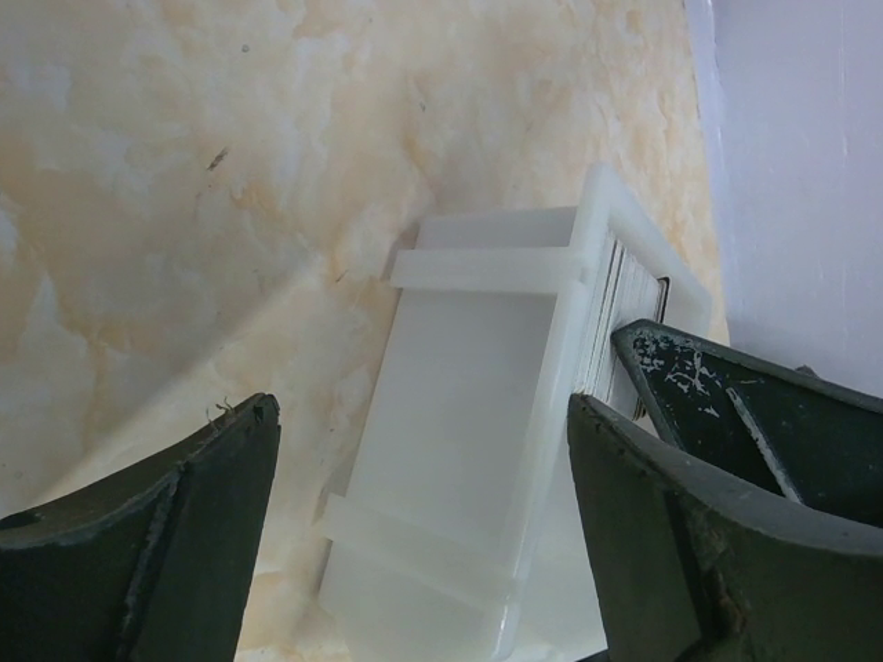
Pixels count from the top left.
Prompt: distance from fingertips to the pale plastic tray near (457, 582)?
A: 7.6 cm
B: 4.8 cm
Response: B

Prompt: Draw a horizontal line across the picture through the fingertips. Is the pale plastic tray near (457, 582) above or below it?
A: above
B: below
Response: B

